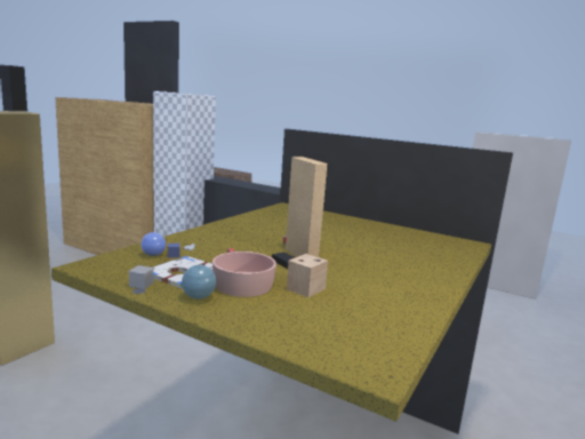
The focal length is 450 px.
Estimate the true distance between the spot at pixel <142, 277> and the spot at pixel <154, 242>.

~18.0 centimetres

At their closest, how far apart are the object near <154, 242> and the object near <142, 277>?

~13.3 centimetres

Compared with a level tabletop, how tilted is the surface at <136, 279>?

~90 degrees

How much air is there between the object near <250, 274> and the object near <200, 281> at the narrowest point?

~1.2 centimetres

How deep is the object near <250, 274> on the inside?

~4.5 centimetres

